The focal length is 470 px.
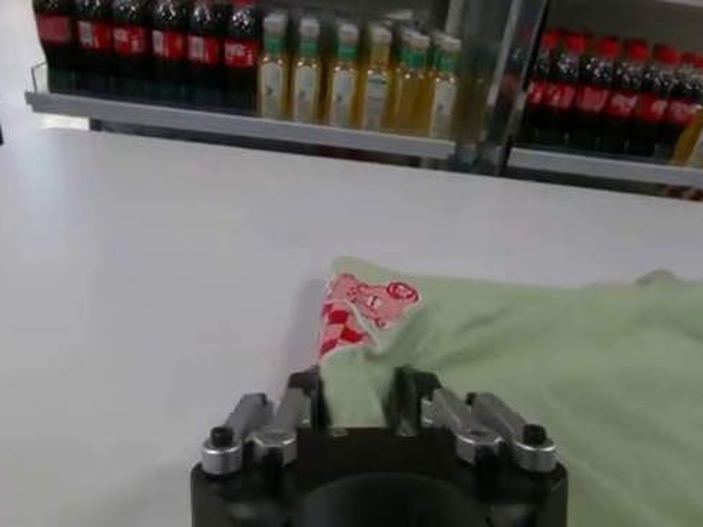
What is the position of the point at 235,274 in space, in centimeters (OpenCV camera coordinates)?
(-7.9, 0.7, 31.6)

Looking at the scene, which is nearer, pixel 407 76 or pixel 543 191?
pixel 543 191

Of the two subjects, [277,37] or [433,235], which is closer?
[433,235]

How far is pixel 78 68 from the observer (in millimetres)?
940

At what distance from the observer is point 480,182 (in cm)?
57.1

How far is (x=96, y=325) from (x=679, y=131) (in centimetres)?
127.6

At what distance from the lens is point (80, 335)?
0.240 m

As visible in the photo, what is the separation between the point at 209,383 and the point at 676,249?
46.5 centimetres

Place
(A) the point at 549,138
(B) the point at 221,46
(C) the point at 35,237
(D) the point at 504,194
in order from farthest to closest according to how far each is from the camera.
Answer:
(A) the point at 549,138, (B) the point at 221,46, (D) the point at 504,194, (C) the point at 35,237

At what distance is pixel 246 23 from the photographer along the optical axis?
3.031 feet

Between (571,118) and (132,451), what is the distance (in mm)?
1136

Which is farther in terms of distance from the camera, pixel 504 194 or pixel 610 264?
pixel 504 194

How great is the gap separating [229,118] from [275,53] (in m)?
0.161

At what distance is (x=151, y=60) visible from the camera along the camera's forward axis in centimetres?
94.3

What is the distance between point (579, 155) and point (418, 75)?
41.3cm

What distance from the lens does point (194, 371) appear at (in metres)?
0.232

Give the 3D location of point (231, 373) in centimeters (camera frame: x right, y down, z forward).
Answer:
(-6.1, 5.5, 23.5)

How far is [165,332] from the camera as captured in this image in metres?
0.253

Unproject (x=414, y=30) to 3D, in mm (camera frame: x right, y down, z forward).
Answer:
(138, -514, 1044)

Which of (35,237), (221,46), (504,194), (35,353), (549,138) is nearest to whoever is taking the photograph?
(35,353)

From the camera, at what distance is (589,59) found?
3.387 feet

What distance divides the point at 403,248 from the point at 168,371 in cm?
21.6

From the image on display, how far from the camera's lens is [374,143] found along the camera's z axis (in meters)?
1.028
